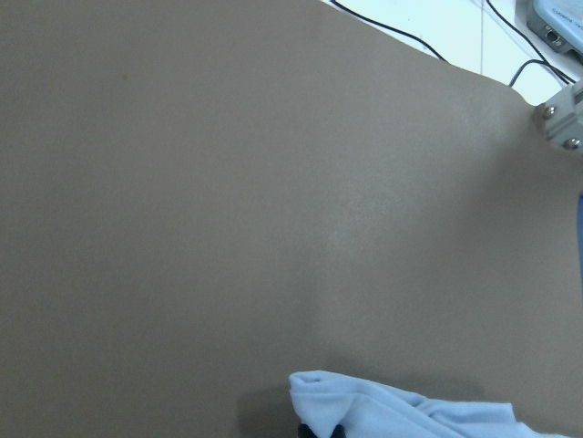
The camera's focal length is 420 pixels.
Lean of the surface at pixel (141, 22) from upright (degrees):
90
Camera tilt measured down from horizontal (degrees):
59
